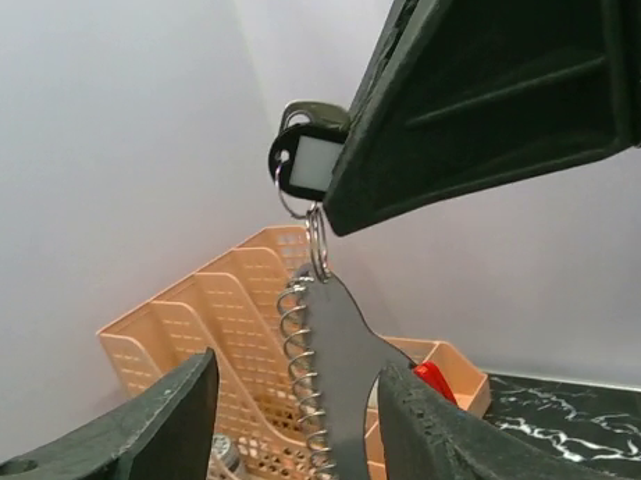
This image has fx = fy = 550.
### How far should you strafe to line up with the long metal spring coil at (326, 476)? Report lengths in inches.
Right: 0.4 inches

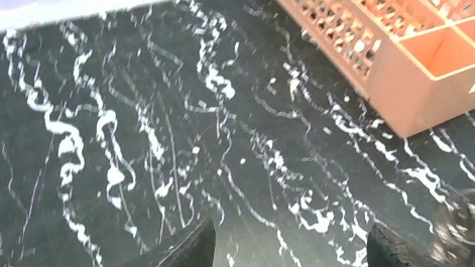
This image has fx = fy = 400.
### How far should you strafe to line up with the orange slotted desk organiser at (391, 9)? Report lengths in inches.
Right: 4.9 inches

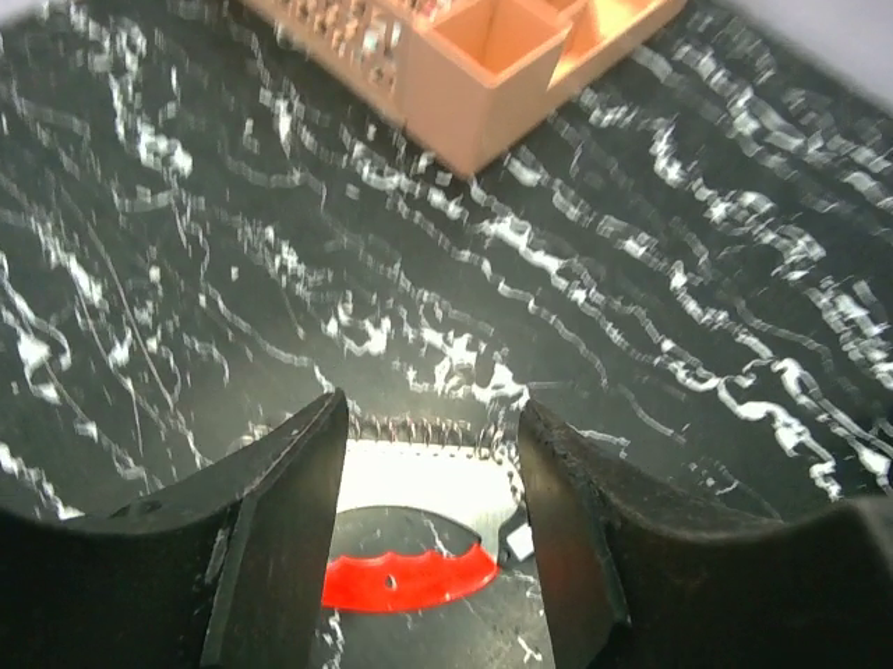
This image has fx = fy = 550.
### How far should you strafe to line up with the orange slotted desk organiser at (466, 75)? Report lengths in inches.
Right: 0.7 inches

